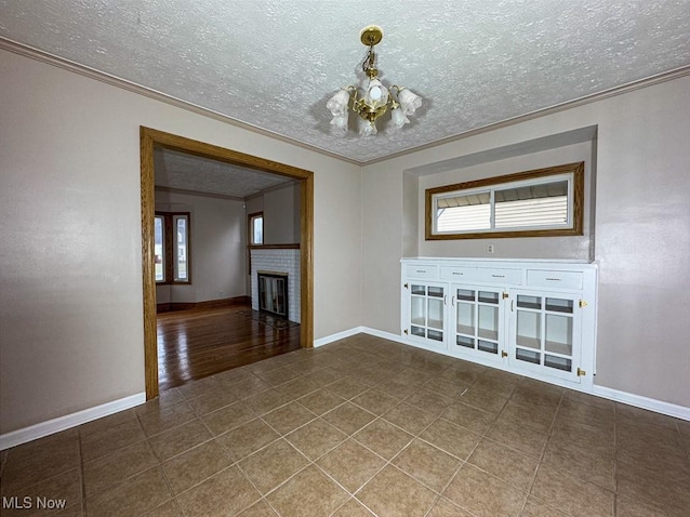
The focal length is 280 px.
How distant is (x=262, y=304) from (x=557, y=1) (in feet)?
19.7

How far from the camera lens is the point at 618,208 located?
2367 millimetres

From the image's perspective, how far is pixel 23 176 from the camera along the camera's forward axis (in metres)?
1.86

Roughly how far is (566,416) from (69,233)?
3.98 meters

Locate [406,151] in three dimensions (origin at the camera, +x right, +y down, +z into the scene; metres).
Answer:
(0.82, -1.43, 3.74)

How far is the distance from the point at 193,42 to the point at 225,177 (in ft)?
12.3

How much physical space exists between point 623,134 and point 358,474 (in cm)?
330

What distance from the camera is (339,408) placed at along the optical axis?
7.46 feet

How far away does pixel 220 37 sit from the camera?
1.75 m

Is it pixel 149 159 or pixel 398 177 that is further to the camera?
pixel 398 177

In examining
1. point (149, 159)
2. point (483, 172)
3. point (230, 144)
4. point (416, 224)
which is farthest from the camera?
point (416, 224)

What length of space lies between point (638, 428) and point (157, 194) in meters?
7.95

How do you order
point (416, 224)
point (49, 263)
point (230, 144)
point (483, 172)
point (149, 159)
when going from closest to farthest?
point (49, 263)
point (149, 159)
point (230, 144)
point (483, 172)
point (416, 224)

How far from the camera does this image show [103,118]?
2159 mm

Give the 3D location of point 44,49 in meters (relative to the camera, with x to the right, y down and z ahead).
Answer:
(-1.99, -1.38, 1.84)

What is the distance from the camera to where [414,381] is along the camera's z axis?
108 inches

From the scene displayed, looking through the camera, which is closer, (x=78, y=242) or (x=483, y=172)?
(x=78, y=242)

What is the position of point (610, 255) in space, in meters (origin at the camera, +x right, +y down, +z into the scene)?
(2.28, -0.02, 2.40)

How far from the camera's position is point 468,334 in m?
3.24

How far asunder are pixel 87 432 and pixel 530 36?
13.1 ft

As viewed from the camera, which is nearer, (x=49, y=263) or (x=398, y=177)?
(x=49, y=263)

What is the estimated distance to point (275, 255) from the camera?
576 centimetres

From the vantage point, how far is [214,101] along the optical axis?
249 cm
